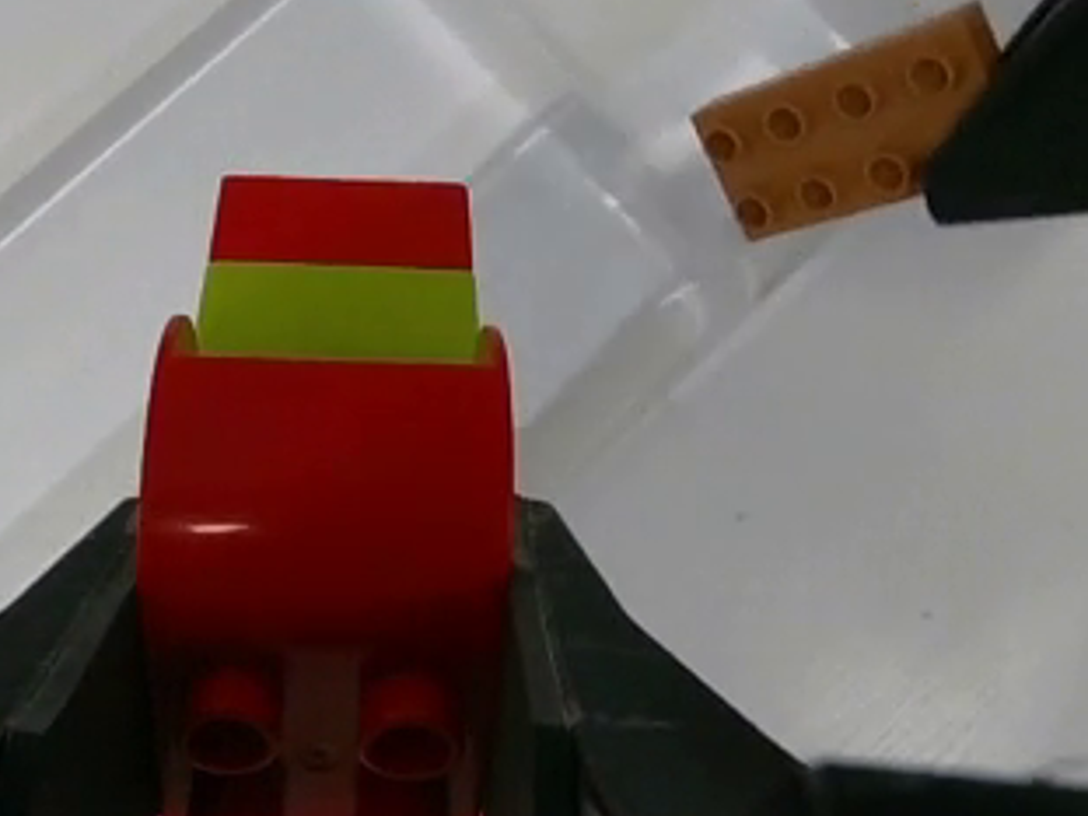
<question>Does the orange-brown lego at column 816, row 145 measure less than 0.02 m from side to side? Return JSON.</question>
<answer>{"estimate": false}</answer>
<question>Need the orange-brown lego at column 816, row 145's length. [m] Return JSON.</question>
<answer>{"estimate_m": 0.055}</answer>
